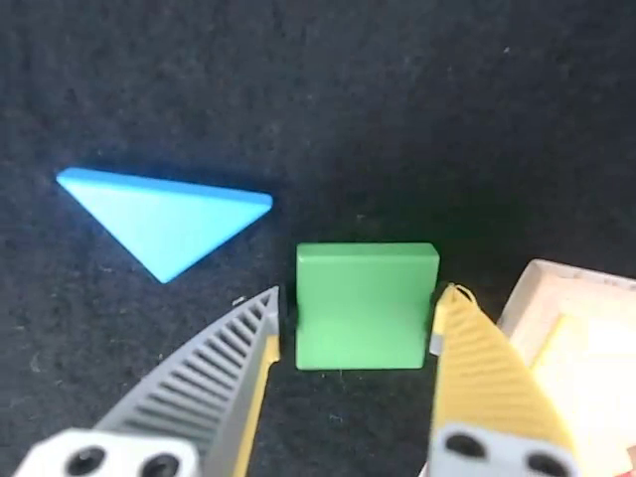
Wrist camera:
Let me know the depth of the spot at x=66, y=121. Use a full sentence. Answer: The spot at x=66, y=121 appears at a camera distance of 98 mm.
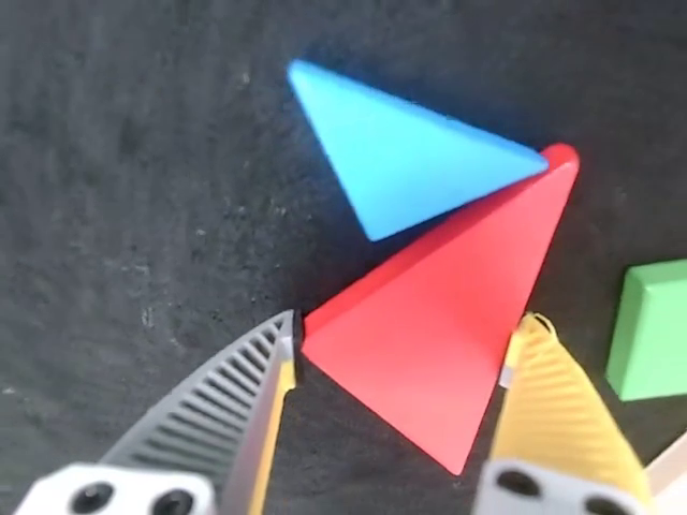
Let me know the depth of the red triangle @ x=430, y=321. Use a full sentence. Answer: The red triangle @ x=430, y=321 appears at a camera distance of 102 mm.
